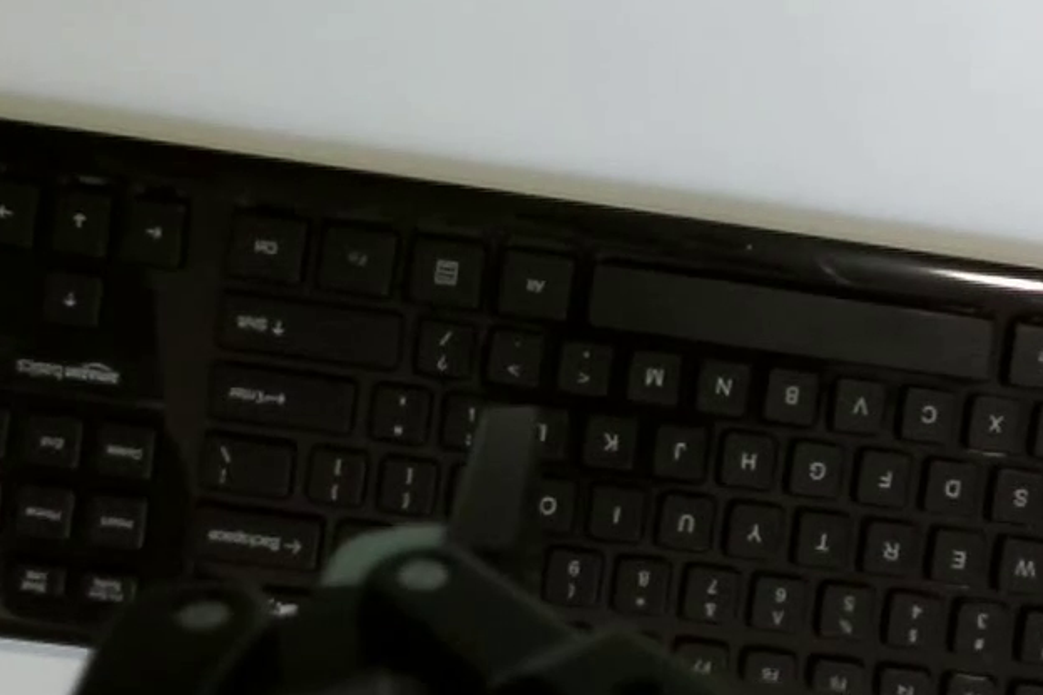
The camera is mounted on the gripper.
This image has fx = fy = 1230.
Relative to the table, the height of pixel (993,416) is 2 cm.
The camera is 34 cm above the table.
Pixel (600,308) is 2 cm above the table.
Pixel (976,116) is 0 cm above the table.
